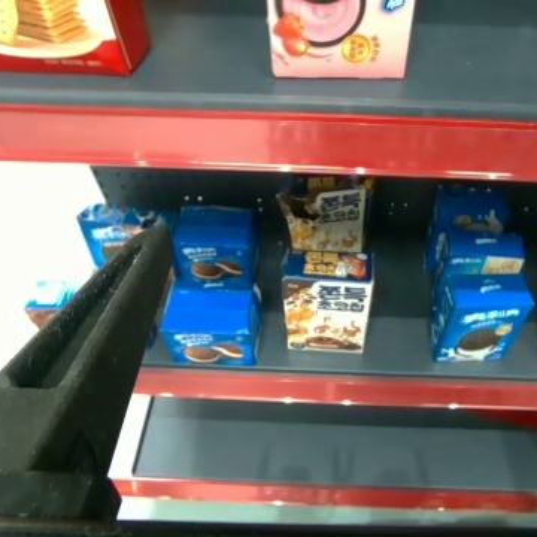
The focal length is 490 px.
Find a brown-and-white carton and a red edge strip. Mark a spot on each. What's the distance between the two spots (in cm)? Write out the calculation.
Brown-and-white carton: pixel (327, 299), depth ≈ 59.0 cm
Red edge strip: pixel (324, 134), depth ≈ 31.9 cm
Gap in the image plane ≈ 12.1 cm
Depth gap = 59.0 - 31.9 = 27.1 cm
Straight-line distance = sqrt(gap in the image plane^2 + depth gap^2) = sqrt(12.1^2 + 27.1^2) = 29.7 cm
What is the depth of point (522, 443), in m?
1.018
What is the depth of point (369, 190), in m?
0.651
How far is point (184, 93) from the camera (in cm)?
33.2
